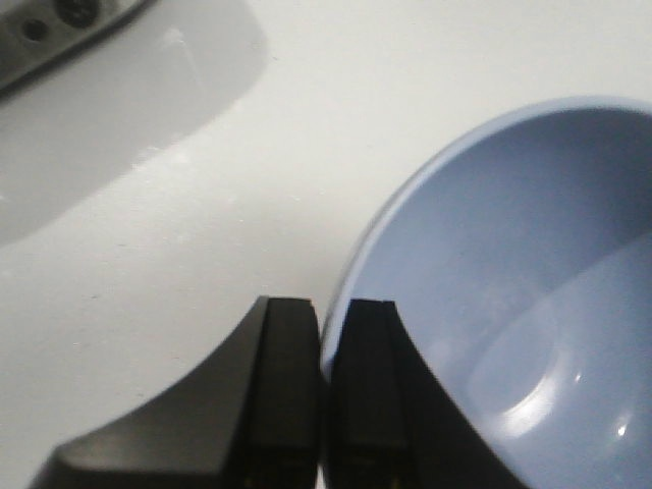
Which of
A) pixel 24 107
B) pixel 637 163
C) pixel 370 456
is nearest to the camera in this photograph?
pixel 370 456

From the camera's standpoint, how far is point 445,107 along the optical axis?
0.364 metres

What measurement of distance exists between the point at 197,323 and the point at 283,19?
23.2 cm

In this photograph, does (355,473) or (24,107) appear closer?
(355,473)

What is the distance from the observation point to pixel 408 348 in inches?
3.80

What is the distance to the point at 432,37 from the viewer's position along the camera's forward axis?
1.235ft

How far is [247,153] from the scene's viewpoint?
0.358m

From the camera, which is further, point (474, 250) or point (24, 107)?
point (24, 107)

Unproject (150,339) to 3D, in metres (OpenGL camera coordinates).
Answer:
(-0.117, -0.078, -0.332)

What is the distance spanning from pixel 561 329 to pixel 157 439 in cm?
13.7

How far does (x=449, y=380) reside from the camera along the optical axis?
0.156 m

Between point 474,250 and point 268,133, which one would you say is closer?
point 474,250

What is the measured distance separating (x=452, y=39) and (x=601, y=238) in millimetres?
262

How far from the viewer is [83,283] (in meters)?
0.340

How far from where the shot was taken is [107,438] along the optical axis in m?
0.064

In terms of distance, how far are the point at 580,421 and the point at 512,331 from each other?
3.4 centimetres

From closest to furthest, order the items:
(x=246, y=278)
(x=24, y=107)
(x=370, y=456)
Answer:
(x=370, y=456) < (x=246, y=278) < (x=24, y=107)

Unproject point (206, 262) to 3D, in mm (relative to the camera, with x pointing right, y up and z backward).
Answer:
(-82, -28, -342)

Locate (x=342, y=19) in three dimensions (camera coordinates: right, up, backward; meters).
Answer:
(0.012, 0.153, -0.380)

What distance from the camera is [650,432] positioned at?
0.155m

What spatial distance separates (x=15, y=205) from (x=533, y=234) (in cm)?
34.3

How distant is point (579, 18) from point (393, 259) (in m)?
0.337

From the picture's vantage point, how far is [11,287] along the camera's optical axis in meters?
0.340
